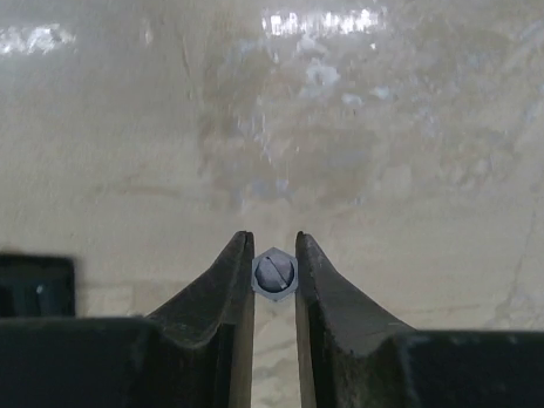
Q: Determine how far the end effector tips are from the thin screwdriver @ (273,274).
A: Something like 25mm.
